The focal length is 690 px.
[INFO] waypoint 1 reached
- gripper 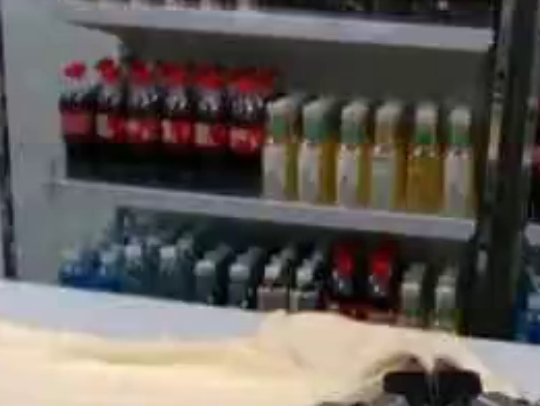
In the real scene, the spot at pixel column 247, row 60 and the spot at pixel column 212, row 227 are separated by 0.4 m, point to point.
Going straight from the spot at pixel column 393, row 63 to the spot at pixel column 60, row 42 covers 0.7 m.
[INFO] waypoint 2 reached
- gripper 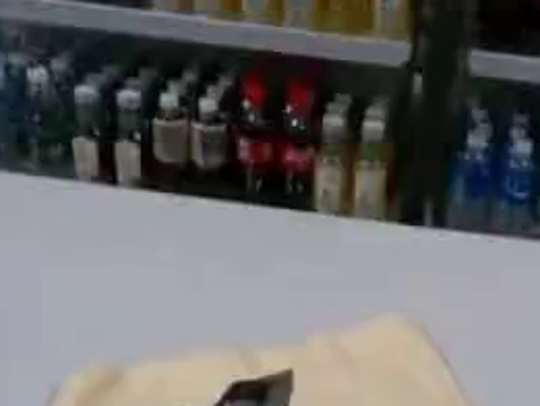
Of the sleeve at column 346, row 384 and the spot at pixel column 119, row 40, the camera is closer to the sleeve at column 346, row 384.
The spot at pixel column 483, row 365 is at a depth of 0.3 m.
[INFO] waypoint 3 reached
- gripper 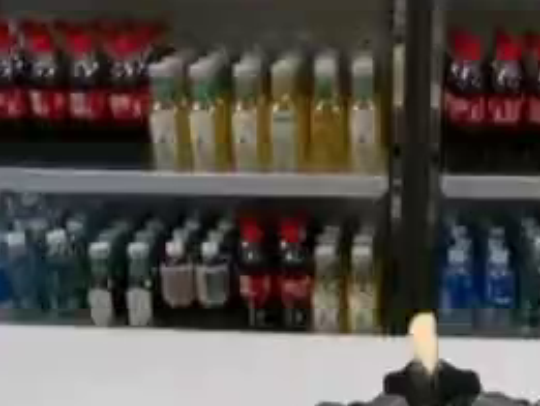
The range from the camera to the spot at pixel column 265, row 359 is 0.5 m.
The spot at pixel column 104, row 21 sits 1.6 m from the camera.
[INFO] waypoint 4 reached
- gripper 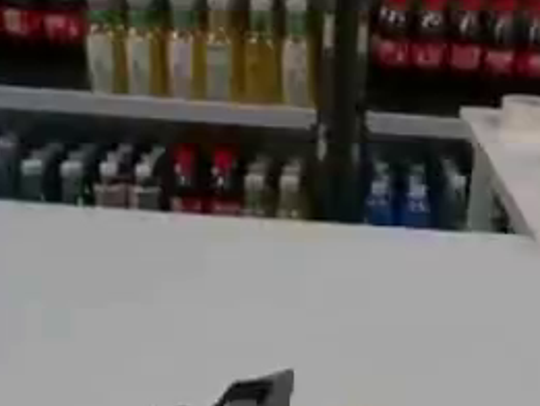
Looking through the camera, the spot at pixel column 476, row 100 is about 1.4 m away.
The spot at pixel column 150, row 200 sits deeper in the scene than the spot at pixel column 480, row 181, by 0.3 m.
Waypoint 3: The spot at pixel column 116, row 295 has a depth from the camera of 1.4 m.
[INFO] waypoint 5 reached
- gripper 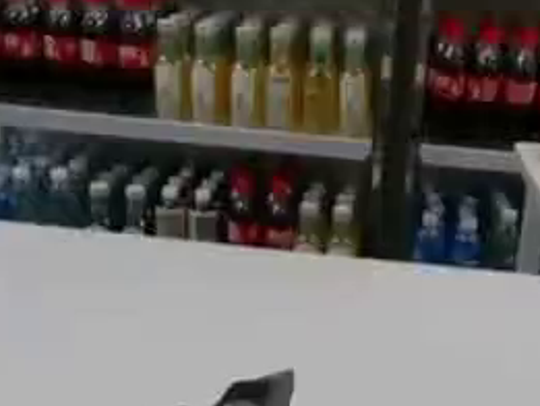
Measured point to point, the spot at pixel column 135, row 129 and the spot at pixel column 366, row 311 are 1.0 m apart.
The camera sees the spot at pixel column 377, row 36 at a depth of 1.4 m.
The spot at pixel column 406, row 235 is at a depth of 1.3 m.
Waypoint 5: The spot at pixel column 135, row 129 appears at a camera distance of 1.4 m.
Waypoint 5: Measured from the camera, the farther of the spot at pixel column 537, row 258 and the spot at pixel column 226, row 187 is the spot at pixel column 226, row 187.
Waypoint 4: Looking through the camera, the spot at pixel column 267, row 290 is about 0.5 m away.
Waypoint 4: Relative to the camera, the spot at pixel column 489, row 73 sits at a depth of 1.3 m.
